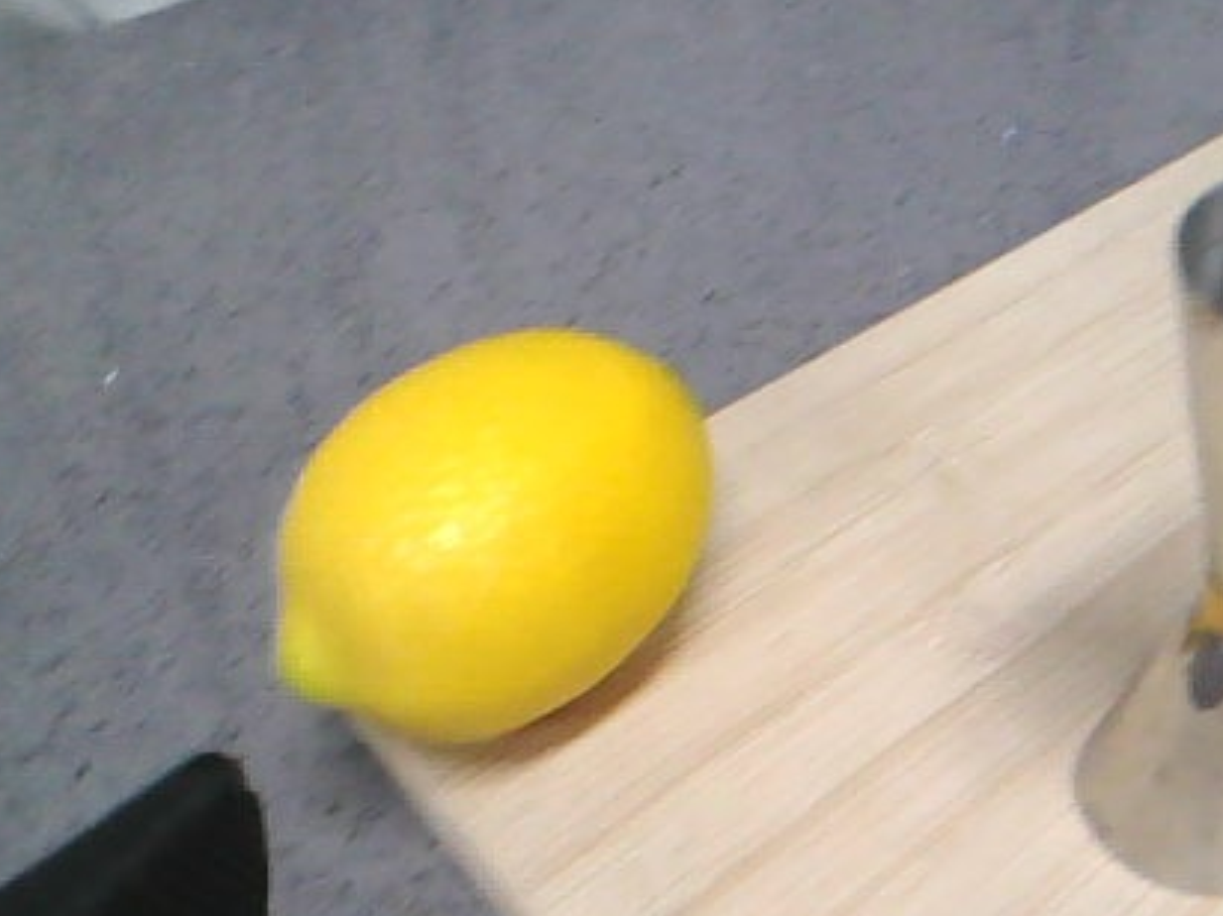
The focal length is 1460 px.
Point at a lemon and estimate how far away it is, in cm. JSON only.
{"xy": [495, 521], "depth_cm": 24.4}
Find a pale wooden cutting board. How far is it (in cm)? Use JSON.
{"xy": [813, 789], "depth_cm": 26.8}
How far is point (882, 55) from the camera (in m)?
0.520
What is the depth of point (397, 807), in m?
0.288
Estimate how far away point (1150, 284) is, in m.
0.387
